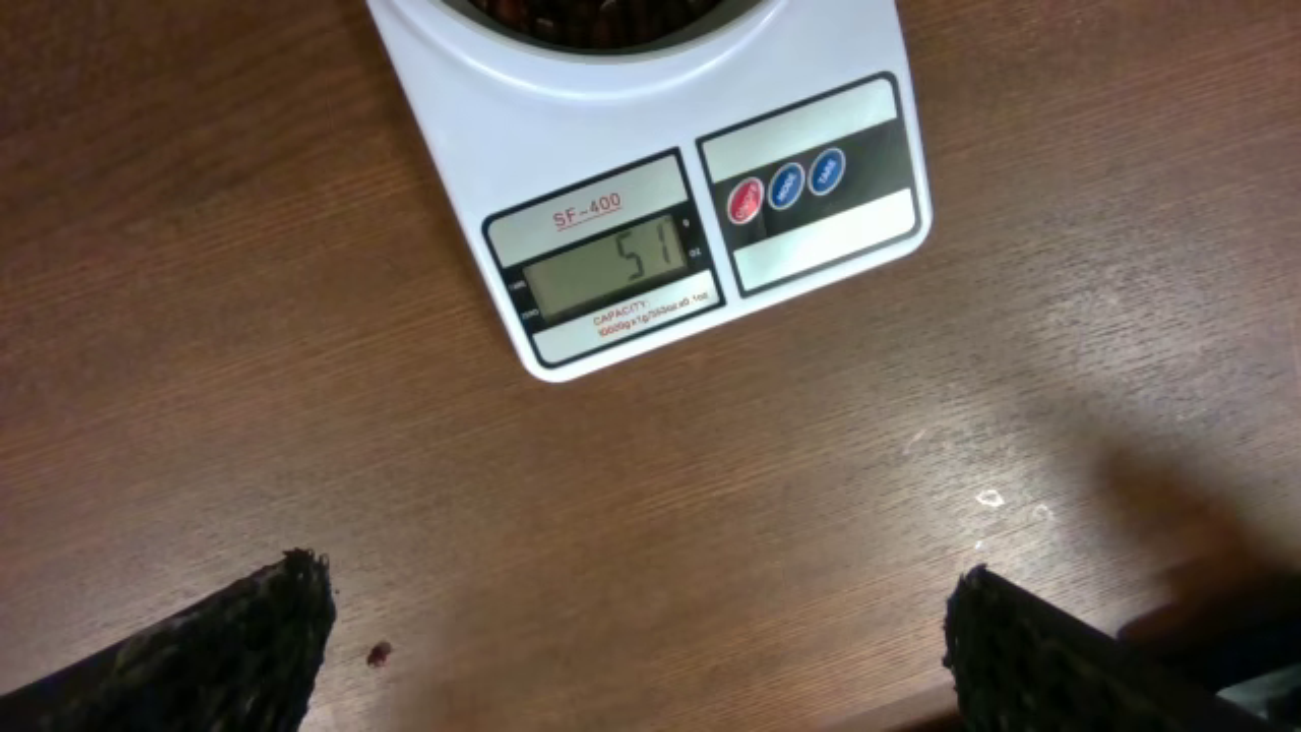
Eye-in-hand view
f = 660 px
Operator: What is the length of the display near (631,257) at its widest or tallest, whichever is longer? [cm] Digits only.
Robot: 5.2
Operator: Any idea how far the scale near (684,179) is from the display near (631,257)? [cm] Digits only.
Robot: 3.0
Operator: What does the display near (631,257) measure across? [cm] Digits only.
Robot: 1.8
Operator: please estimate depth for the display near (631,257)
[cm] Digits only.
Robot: 22.1
